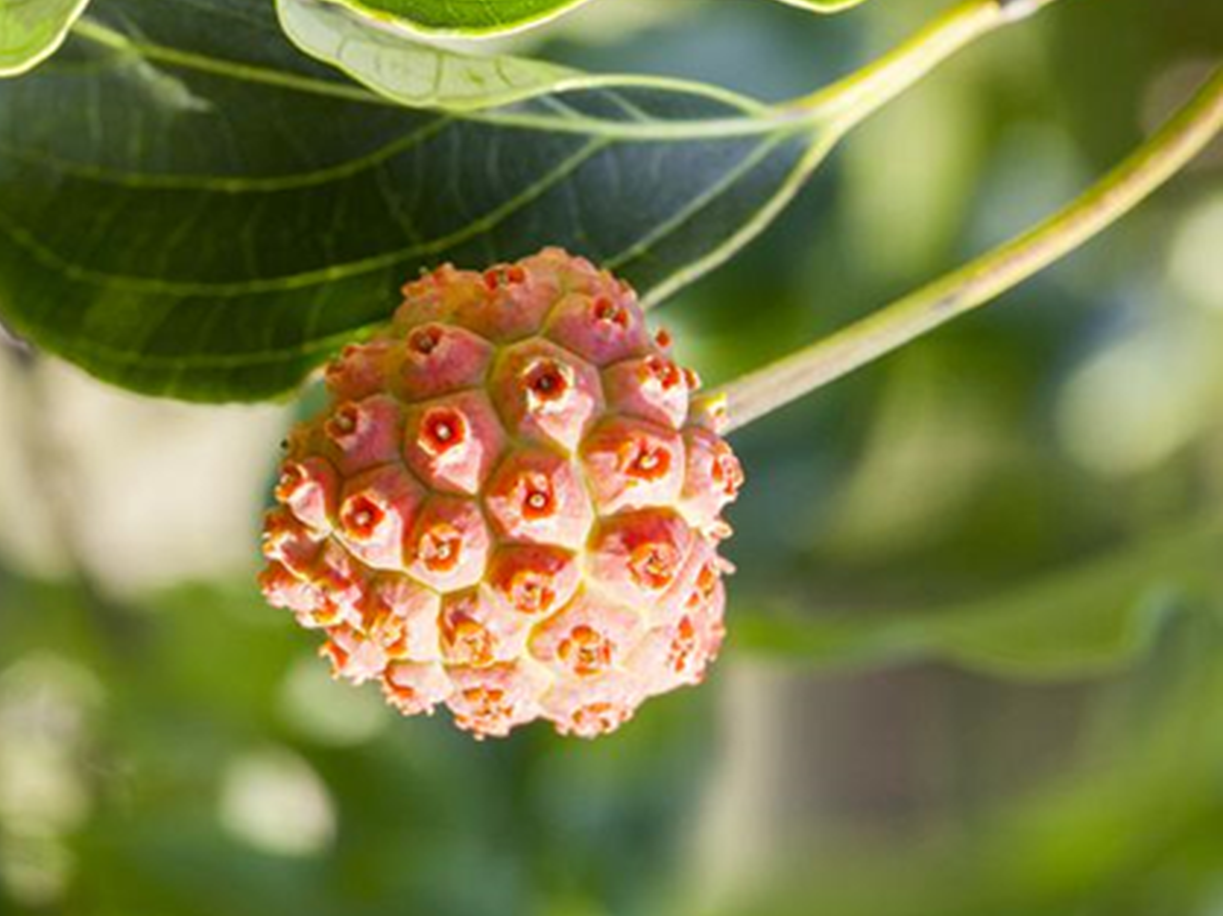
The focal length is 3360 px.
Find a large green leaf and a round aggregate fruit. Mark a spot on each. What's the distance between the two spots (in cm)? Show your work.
Large green leaf: pixel (294, 174), depth: about 17.0 cm
Round aggregate fruit: pixel (510, 507), depth: about 15.3 cm
Gap in the image plane: about 1.9 cm
Depth gap = 17.0 - 15.3 = 1.7 cm
Distance = sqrt(gap in the image plane^2 + depth gap^2) = sqrt(1.9^2 + 1.7^2) = 2.5 cm
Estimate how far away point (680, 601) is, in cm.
15.5
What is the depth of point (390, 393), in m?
0.15
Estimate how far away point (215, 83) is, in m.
0.17
